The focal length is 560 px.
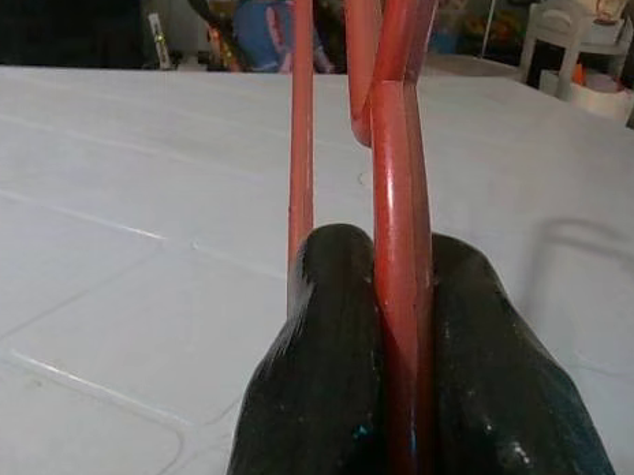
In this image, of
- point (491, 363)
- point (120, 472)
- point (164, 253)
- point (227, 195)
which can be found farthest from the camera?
point (227, 195)

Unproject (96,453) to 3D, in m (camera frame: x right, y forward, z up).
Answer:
(-0.076, 0.200, -0.075)

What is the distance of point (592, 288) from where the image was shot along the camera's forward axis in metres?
0.311

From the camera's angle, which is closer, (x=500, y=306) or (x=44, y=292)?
(x=500, y=306)

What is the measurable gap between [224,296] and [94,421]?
91 millimetres

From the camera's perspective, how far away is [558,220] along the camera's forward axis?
1.284 ft

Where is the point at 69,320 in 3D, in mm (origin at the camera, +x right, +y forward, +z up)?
(-113, 264, -38)

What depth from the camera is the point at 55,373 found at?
9.19 inches

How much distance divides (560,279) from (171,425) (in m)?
0.229

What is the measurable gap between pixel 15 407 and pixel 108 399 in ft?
0.107

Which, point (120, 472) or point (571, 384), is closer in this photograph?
point (571, 384)

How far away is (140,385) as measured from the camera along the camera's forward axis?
0.229m

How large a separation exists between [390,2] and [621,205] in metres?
0.417

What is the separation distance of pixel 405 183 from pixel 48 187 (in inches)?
14.34

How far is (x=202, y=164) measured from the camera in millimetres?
443

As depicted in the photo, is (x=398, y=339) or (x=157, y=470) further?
(x=157, y=470)

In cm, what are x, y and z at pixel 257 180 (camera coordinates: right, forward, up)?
(-4.4, 42.0, 4.3)

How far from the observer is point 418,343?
69mm

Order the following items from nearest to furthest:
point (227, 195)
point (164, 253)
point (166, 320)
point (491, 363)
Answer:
1. point (491, 363)
2. point (166, 320)
3. point (164, 253)
4. point (227, 195)

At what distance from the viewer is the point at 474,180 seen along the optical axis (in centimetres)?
45.1

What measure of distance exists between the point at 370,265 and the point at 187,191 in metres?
0.332

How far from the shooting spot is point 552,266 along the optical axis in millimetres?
331

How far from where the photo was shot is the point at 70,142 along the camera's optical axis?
1.525 ft
